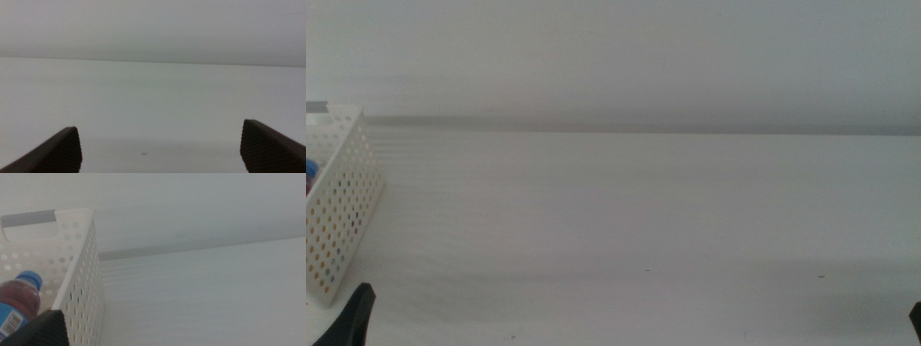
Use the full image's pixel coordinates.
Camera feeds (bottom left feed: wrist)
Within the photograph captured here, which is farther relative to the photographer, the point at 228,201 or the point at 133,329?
the point at 228,201

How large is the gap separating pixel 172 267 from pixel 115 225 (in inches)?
6.04

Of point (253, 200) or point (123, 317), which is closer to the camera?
point (123, 317)

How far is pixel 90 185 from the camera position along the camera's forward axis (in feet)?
1.894

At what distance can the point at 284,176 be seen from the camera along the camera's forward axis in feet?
1.845

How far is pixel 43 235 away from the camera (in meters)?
0.482

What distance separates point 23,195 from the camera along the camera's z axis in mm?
587

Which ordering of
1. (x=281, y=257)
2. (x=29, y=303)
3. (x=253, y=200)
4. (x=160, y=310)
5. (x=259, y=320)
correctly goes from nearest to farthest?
(x=29, y=303), (x=259, y=320), (x=160, y=310), (x=281, y=257), (x=253, y=200)

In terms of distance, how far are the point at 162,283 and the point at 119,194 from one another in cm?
19.7

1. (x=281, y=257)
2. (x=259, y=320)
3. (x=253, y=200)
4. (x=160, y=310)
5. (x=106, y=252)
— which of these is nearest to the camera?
(x=259, y=320)

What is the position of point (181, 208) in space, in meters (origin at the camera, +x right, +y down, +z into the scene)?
(0.055, -0.100, 0.599)

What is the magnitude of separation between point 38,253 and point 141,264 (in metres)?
0.182

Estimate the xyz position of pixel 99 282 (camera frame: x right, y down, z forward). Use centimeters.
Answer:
(-7.1, 3.0, 42.6)

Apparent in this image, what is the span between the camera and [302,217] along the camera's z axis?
0.601 metres

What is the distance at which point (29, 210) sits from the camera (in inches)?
23.75

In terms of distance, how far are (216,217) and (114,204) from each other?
199mm

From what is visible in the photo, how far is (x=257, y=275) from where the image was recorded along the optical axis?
47.9 centimetres

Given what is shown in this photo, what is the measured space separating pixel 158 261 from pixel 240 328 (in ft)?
0.740

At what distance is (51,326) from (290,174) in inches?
22.25

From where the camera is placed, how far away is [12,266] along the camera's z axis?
46.5cm

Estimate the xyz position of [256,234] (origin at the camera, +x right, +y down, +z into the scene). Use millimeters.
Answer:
(212, -51, 624)

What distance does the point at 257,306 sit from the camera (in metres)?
0.415
